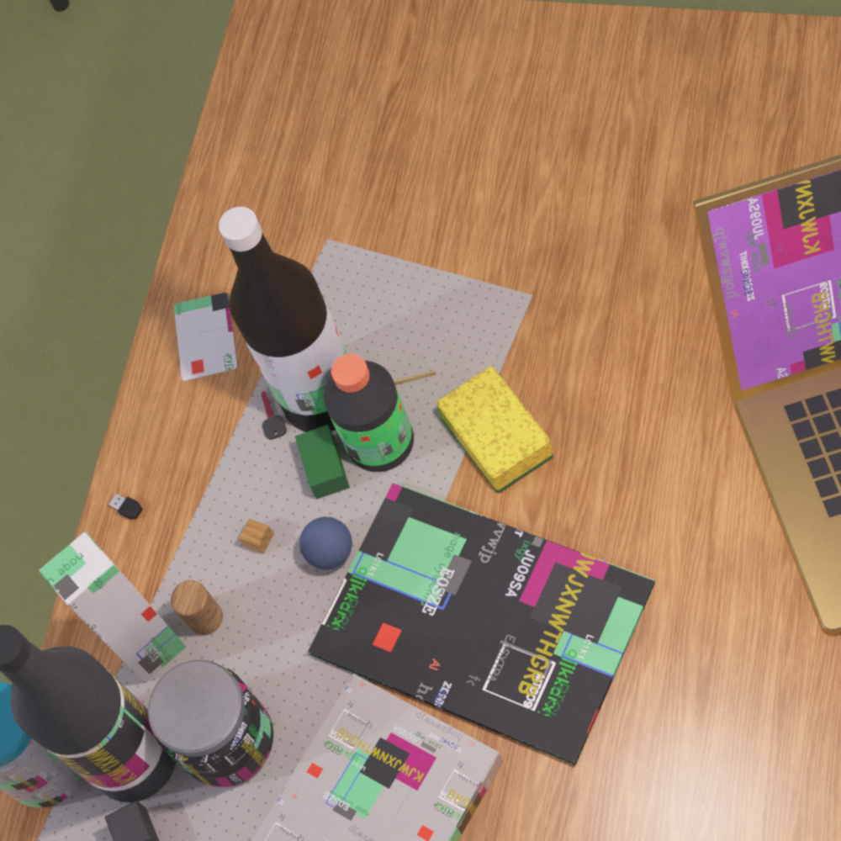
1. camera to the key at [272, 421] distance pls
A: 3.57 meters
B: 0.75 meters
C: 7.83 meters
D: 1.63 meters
D: 1.63 meters
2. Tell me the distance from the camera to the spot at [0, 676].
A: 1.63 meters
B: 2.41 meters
B: 2.41 meters
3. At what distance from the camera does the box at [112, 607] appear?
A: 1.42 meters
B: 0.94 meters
A: 1.42 meters
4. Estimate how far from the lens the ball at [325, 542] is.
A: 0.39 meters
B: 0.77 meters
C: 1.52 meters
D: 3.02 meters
C: 1.52 meters
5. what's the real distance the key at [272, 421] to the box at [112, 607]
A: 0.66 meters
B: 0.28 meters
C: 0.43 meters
B: 0.28 meters
